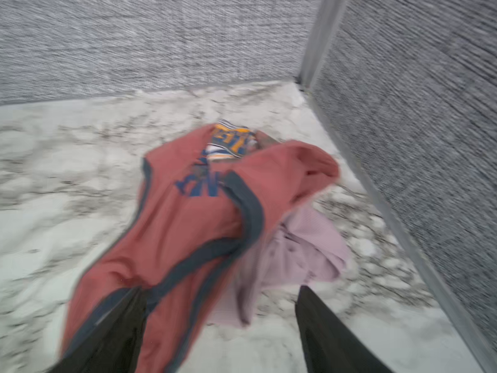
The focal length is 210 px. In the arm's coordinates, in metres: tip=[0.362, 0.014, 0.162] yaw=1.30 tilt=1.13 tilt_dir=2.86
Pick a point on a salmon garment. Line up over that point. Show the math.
Salmon garment: at (185, 226)
Going straight down, the gripper lands at: (217, 325)
Error right in the picture ~ -0.032 m
Error up in the picture ~ 0.071 m
Picture right, in the arm's axes = (cos(yaw), sin(yaw)) = (cos(1.30), sin(1.30)) = (0.267, 0.964)
Picture up, in the arm's axes = (-sin(yaw), cos(yaw)) = (-0.964, 0.267)
Move = error right * picture right + error up * picture up = -0.032 * (0.267, 0.964) + 0.071 * (-0.964, 0.267) = (-0.077, -0.012) m
New position = tip + move = (0.362, 0.014) + (-0.077, -0.012) = (0.285, 0.002) m
Distance to move = sqrt((-0.077)**2 + (-0.012)**2) = 0.078 m
Already lined up (within 0.02 m)? 0.078 >= 0.02, so no
